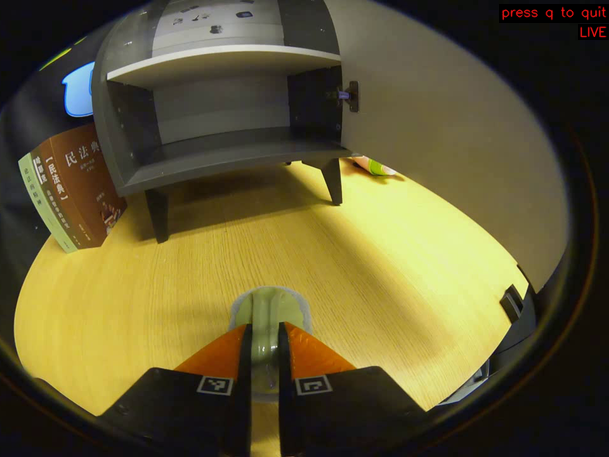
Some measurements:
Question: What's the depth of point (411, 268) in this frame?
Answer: 27.6 cm

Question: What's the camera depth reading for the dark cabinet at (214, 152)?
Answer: 26.8 cm

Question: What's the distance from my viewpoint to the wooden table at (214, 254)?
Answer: 27.1 cm

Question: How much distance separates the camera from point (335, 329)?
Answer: 19.8 cm

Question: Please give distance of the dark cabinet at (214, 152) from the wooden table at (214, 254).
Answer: 17.8 cm

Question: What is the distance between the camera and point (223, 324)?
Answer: 18.8 cm

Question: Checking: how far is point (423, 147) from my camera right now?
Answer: 18.4 cm

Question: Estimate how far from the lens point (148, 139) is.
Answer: 27.7 cm

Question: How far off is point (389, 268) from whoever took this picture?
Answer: 27.4 cm

